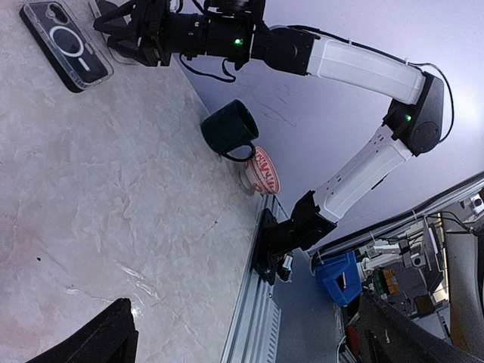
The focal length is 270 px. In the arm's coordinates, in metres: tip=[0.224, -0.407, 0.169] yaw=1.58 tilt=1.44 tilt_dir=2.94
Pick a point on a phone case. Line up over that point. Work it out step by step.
Phone case: pixel (81, 66)
Going straight down, the gripper lands at: (70, 338)
Gap right in the image: about -0.141 m (as if seen from straight overhead; perspective puts the point's pixel right of the landing spot)
Gap up in the image: about 0.252 m
Image right, in the arm's axes = (cos(yaw), sin(yaw)) = (cos(1.58), sin(1.58)) = (-0.009, 1.000)
Image up, in the arm's axes = (-sin(yaw), cos(yaw)) = (-1.000, -0.009)
Move = gap right * image right + gap up * image up = -0.141 * (-0.009, 1.000) + 0.252 * (-1.000, -0.009) = (-0.251, -0.143) m
New position = tip + move = (0.224, -0.407) + (-0.251, -0.143) = (-0.027, -0.550) m
Distance to move = sqrt((-0.251)^2 + (-0.143)^2) = 0.289 m
Lined up before the move (within 0.02 m)? 0.289 >= 0.02, so no
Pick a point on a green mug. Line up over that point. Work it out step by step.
Green mug: pixel (231, 128)
Going straight down, the gripper lands at: (70, 338)
Gap right in the image: about 0.109 m
Gap up in the image: about 0.405 m
Image right, in the arm's axes = (cos(yaw), sin(yaw)) = (cos(1.58), sin(1.58)) = (-0.009, 1.000)
Image up, in the arm's axes = (-sin(yaw), cos(yaw)) = (-1.000, -0.009)
Move = gap right * image right + gap up * image up = 0.109 * (-0.009, 1.000) + 0.405 * (-1.000, -0.009) = (-0.406, 0.105) m
New position = tip + move = (0.224, -0.407) + (-0.406, 0.105) = (-0.182, -0.302) m
Distance to move = sqrt((-0.406)^2 + 0.105^2) = 0.419 m
Lined up before the move (within 0.02 m)? 0.419 >= 0.02, so no
